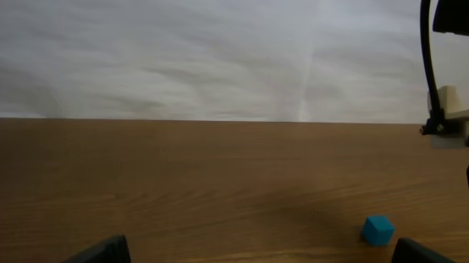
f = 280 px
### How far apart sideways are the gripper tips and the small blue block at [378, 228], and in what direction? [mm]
138 millimetres to the right, approximately.

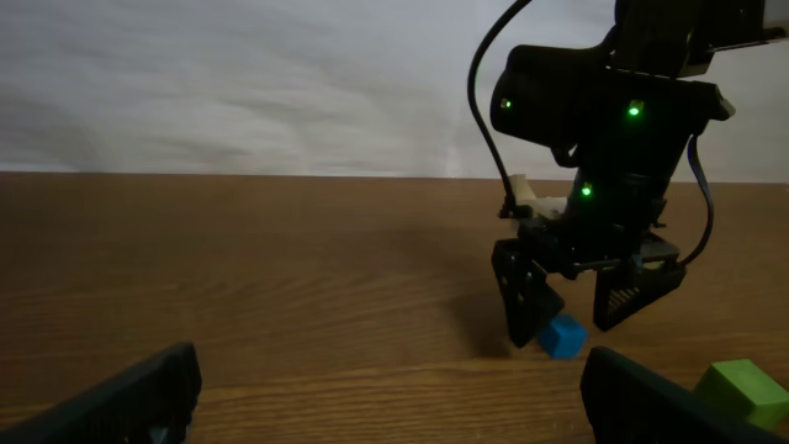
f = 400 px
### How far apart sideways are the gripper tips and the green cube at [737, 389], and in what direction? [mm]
186 millimetres to the right, approximately.

